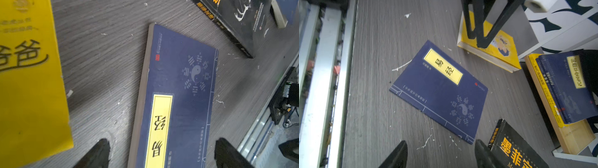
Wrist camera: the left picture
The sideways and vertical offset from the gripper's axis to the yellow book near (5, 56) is 10.2 centimetres left and 5.2 centimetres up.
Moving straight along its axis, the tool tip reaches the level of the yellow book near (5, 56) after 2.6 centimetres.
